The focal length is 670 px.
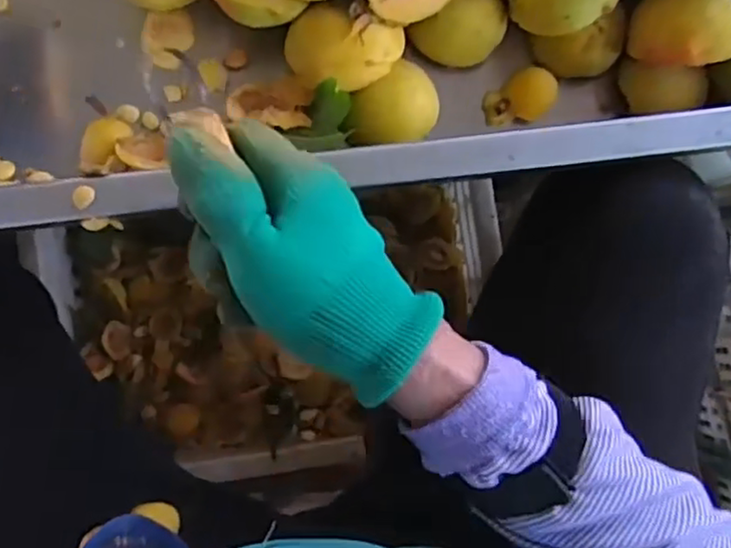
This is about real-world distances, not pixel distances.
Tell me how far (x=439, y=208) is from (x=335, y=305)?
1.112 feet

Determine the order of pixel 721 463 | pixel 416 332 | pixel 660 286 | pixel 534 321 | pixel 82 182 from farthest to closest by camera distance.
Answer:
pixel 721 463 → pixel 534 321 → pixel 660 286 → pixel 82 182 → pixel 416 332

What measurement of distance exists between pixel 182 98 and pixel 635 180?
0.871 feet

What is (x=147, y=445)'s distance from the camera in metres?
0.548

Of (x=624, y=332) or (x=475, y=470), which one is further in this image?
(x=624, y=332)

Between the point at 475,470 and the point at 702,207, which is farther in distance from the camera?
the point at 702,207

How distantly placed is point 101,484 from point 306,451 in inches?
6.52

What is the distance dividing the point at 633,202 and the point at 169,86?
276mm

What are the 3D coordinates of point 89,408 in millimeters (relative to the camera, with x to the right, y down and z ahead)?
(-214, 104, 519)

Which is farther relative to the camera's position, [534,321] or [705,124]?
[534,321]

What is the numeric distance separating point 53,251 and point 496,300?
0.339 metres

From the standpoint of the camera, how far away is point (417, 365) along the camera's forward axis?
0.835 feet

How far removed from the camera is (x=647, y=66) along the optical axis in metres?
0.374

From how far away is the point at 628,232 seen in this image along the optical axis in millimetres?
388

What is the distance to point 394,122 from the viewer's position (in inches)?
14.57

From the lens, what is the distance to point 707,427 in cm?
72.5

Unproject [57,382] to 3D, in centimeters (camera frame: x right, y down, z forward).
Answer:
(-23.0, 8.1, 50.1)

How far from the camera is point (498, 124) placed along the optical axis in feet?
1.304

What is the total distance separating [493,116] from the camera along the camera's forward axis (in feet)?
1.307

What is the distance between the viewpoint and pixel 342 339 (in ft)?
0.808

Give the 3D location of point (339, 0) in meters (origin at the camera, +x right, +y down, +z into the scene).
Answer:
(-0.014, -0.144, 0.352)

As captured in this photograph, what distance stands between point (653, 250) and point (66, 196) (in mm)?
317

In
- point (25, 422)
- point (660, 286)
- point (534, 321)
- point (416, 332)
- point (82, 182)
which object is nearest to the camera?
point (416, 332)
